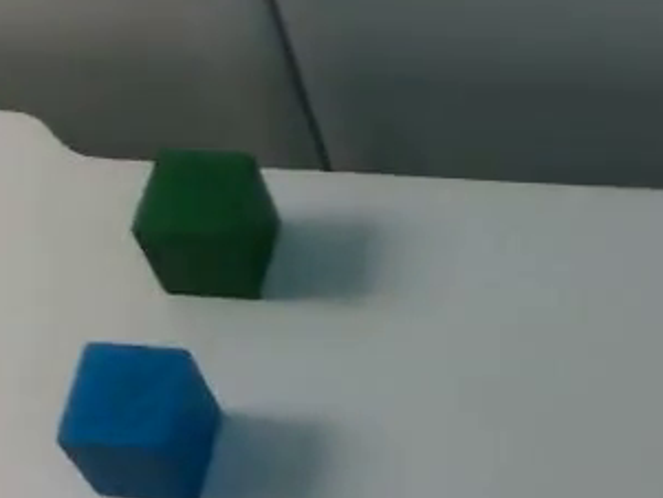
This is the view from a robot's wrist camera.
**Question:** In this picture, how far from the camera is pixel 439,234?
**Answer:** 25.4 inches

**Question:** Depth reading at pixel 512,311?
**Answer:** 23.9 inches

**Question:** Tell me the distance between the camera and pixel 84,399.
**Answer:** 21.7 inches

**Question:** What's the depth to pixel 219,208?
**Answer:** 24.3 inches

**Question:** In this picture, how far from the camera is pixel 487,366?
**Answer:** 23.2 inches

**Question:** Depth of pixel 67,408 from the viewer?
**Answer:** 21.7 inches

